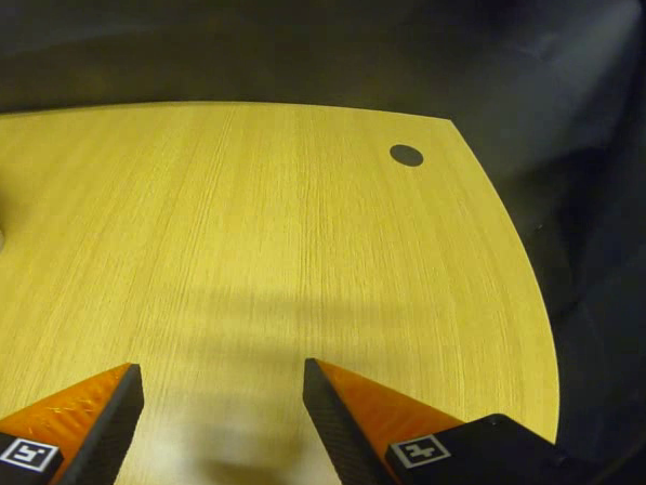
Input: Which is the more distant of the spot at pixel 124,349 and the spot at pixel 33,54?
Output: spot at pixel 33,54
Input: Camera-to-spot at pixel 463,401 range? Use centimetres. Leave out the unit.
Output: 28.8
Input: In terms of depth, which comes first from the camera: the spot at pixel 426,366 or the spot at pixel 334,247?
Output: spot at pixel 426,366
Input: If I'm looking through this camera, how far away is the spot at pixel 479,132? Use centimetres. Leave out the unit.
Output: 60.6
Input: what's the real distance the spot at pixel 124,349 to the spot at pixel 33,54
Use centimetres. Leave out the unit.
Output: 57.0
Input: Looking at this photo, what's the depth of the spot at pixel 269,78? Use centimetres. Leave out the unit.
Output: 49.3
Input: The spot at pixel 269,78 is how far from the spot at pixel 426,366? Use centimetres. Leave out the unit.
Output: 50.2
